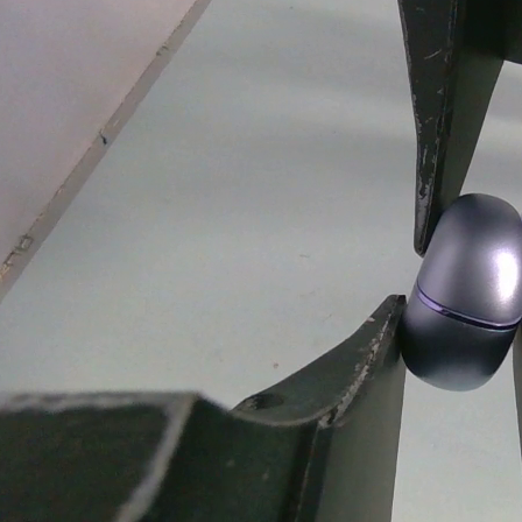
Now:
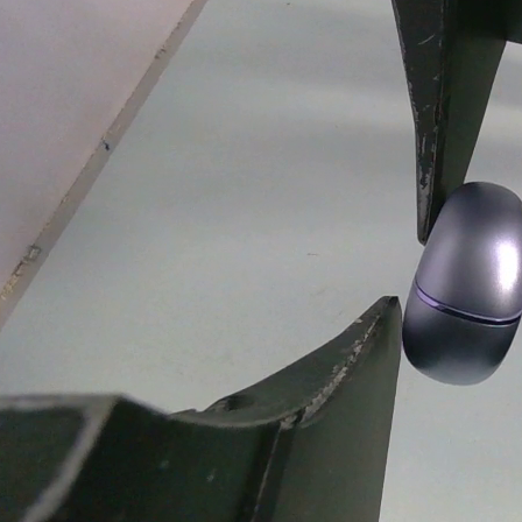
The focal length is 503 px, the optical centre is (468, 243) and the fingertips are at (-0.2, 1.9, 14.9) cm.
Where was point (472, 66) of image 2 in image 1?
[472, 82]
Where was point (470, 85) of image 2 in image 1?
[470, 100]
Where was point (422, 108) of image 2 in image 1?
[425, 120]
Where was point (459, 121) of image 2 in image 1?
[459, 134]
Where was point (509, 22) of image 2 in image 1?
[508, 42]
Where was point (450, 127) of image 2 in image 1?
[451, 140]
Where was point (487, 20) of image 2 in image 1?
[487, 39]
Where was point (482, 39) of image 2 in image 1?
[483, 57]
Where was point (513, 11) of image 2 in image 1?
[512, 32]
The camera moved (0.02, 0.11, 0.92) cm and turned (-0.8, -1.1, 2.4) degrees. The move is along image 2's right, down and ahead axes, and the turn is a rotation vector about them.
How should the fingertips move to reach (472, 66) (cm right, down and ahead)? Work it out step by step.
In image 1: (472, 82)
Lens distortion: small
Without the rotation = (472, 82) rotated by (0.8, 1.1, -2.4) degrees = (475, 74)
Shift in y = 74 − 66 = 8 px, too small to triangulate
Estimated depth ≈ 14.6 cm
Right of the camera = (x − centre x) × depth / focal length = (472 − 468) × 14.6 / 503 = 0.1 cm
Down from the camera = (y − centre y) × depth / focal length = (66 − 243) × 14.6 / 503 = -5.1 cm
From the fingertips = (right, down, depth) − fingertips = (0.1, -5.1, 14.6) − (-0.2, 1.9, 14.9) = (0.3, -7.0, -0.3) cm
Would the fingertips close on that exact spot? no
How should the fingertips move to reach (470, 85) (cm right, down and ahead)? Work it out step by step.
In image 1: (470, 100)
Lens distortion: small
Without the rotation = (470, 100) rotated by (0.8, 1.1, -2.4) degrees = (474, 92)
Shift in y = 92 − 85 = 7 px, too small to triangulate
Estimated depth ≈ 14.7 cm
Right of the camera = (x − centre x) × depth / focal length = (470 − 468) × 14.7 / 503 = 0.1 cm
Down from the camera = (y − centre y) × depth / focal length = (85 − 243) × 14.7 / 503 = -4.6 cm
From the fingertips = (right, down, depth) − fingertips = (0.1, -4.6, 14.7) − (-0.2, 1.9, 14.9) = (0.3, -6.5, -0.2) cm
Would the fingertips close on that exact spot? no
